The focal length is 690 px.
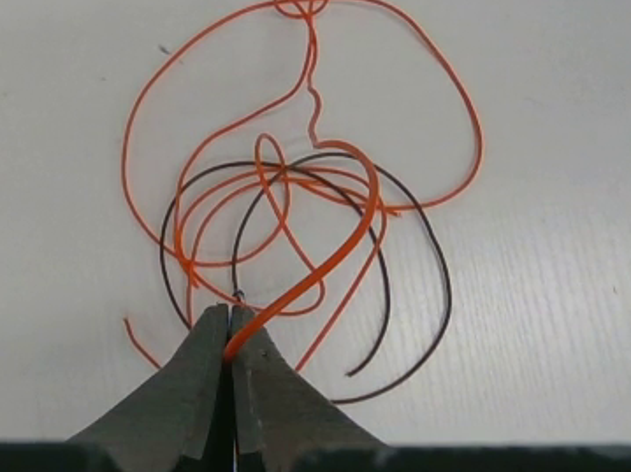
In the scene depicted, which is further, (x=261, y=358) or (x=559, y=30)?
(x=559, y=30)

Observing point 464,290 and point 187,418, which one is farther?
point 464,290

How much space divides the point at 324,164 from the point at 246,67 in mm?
61

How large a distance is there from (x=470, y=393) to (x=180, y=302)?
13.7 cm

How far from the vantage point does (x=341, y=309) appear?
314 millimetres

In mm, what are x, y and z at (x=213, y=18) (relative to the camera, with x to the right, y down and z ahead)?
(-51, -107, 337)

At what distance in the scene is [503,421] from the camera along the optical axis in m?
0.311

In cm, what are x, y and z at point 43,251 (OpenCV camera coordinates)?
(-13.2, 0.8, 32.2)

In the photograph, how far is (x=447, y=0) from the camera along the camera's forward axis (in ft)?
1.106

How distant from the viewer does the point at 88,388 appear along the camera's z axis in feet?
1.028

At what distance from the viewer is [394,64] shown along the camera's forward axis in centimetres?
33.3

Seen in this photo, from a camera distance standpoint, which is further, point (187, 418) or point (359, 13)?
point (359, 13)

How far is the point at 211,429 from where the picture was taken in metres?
0.083

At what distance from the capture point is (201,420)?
0.084m

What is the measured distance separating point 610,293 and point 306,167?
0.146 meters

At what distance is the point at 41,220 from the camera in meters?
0.324
